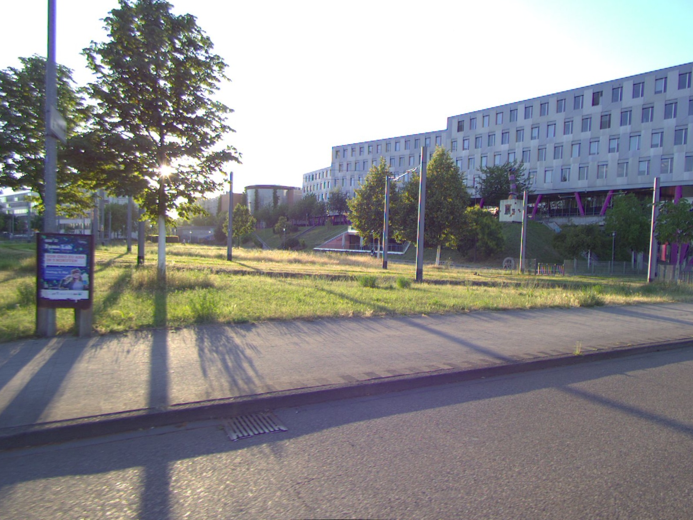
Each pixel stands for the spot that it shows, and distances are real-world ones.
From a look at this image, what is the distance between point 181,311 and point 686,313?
13.4m

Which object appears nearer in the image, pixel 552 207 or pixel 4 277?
pixel 4 277

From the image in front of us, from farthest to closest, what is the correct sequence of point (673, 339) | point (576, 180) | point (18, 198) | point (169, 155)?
point (576, 180)
point (18, 198)
point (169, 155)
point (673, 339)

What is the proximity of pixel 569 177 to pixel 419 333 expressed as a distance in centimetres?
7352

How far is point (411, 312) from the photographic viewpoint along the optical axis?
377 inches

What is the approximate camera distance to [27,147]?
646 inches

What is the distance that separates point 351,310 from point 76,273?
513 centimetres

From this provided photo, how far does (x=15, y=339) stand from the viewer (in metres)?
5.78

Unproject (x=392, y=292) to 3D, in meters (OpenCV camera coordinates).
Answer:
(1.41, 0.96, 13.03)

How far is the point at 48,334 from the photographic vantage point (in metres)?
6.00

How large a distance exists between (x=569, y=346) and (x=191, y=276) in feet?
37.5

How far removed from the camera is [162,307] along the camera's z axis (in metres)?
8.55

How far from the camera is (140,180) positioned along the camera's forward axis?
40.5 feet

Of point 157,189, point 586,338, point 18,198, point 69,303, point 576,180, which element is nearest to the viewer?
point 69,303

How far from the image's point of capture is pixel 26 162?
16.5 m

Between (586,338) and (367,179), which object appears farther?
(367,179)

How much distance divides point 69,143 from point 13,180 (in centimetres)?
842

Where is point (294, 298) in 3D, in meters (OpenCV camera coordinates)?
(-1.28, 0.92, 10.52)

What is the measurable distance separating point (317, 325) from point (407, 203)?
33188 mm

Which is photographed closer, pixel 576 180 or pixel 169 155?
pixel 169 155

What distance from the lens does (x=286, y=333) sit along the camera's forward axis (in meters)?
6.97

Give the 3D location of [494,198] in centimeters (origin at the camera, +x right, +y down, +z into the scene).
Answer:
(2317, -925, 6708)

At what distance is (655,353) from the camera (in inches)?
291
